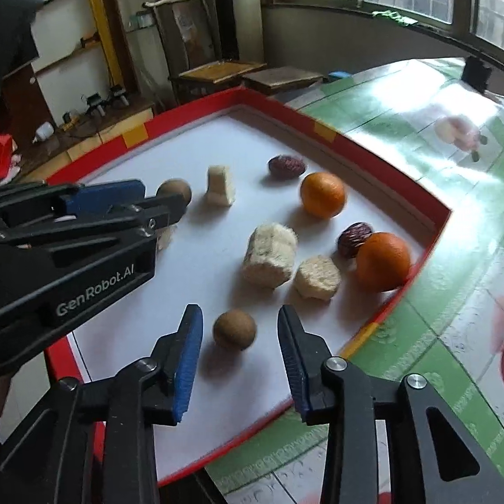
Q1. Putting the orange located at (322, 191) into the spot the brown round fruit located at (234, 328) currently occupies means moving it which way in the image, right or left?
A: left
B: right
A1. A: left

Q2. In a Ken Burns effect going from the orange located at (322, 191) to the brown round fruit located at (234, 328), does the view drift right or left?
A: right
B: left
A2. B: left

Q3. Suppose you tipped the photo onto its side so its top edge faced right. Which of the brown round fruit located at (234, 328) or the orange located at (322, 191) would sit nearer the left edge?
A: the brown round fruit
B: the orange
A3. A: the brown round fruit

